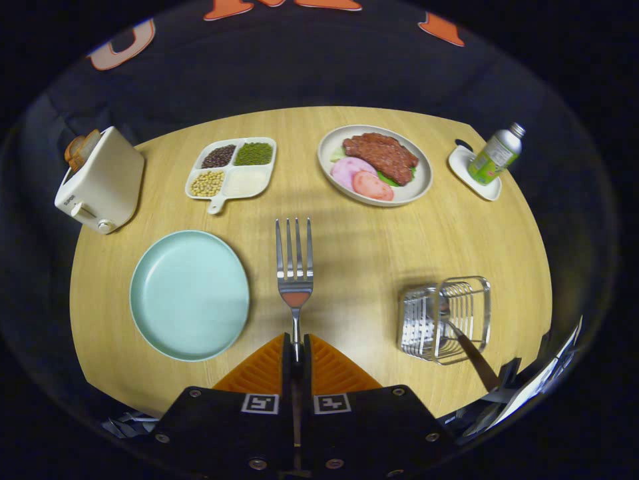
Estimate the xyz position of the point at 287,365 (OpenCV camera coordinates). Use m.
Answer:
(-0.015, 0.074, 0.094)

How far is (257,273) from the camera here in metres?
0.296

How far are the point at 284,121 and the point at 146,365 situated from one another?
647 millimetres

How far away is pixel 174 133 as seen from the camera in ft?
1.488

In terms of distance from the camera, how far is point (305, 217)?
332 millimetres

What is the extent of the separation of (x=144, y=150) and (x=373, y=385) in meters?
0.750

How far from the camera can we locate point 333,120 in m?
0.447

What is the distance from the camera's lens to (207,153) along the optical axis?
0.386 metres

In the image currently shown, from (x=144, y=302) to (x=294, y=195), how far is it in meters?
0.323

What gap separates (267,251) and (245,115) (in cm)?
45.1

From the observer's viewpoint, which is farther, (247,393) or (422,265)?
(422,265)

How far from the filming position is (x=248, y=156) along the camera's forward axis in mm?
369

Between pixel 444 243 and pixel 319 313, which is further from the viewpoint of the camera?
pixel 444 243

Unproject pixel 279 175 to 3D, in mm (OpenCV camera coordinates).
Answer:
(-69, -131, 368)

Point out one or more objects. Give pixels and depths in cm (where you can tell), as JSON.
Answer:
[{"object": "wire cutlery holder", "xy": [444, 319]}, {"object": "spoon", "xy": [468, 352]}, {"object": "pale green plate", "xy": [190, 295], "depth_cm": 26.9}, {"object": "fork", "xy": [296, 288], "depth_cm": 15.1}, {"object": "round wooden worktop", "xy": [359, 267], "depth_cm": 30.1}]

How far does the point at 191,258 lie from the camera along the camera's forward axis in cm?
28.9

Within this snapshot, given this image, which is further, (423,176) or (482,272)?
(423,176)

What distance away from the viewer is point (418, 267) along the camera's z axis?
0.301m
